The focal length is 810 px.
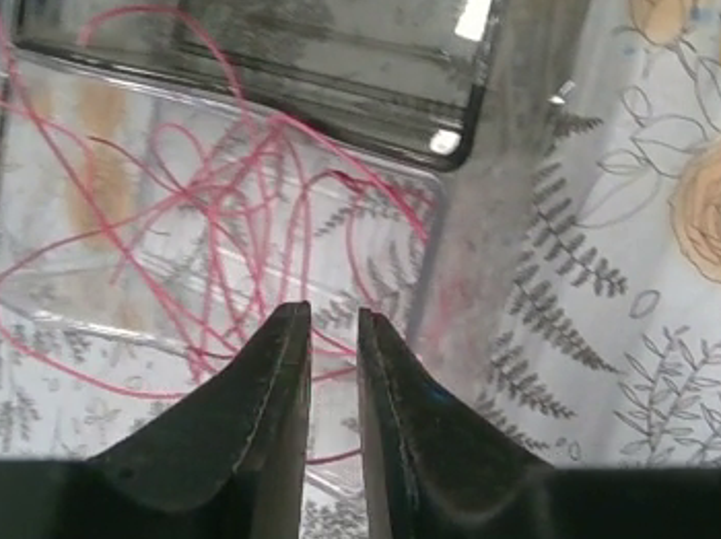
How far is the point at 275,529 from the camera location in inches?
3.54

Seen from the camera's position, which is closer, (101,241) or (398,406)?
(398,406)

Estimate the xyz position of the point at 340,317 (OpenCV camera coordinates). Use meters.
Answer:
(-0.006, 0.016, 0.265)

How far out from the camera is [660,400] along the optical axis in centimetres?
21.6

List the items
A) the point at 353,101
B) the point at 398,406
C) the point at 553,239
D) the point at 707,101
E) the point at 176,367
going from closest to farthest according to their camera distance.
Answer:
the point at 398,406 → the point at 707,101 → the point at 553,239 → the point at 353,101 → the point at 176,367

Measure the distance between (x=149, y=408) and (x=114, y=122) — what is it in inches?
4.44

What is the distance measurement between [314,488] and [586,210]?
13.1 centimetres

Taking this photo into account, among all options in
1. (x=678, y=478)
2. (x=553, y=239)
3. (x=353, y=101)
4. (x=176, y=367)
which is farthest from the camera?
(x=176, y=367)

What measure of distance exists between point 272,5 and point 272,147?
0.157 feet

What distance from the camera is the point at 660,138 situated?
0.686ft

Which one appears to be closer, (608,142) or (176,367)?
(608,142)

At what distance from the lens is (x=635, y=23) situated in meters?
0.209

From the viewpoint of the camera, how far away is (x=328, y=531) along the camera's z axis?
0.903 feet

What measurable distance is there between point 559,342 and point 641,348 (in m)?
0.022

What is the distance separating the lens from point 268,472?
0.081 metres

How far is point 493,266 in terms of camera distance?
235 millimetres

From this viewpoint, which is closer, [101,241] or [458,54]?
[458,54]

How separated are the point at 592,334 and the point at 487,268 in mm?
34

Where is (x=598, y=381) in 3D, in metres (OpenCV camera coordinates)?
(0.065, 0.030, 0.223)

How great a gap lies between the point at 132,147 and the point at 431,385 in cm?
23.3

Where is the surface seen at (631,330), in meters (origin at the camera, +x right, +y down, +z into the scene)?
(0.072, 0.016, 0.218)

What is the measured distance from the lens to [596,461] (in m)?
0.226

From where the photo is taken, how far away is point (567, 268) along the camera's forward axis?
0.225m
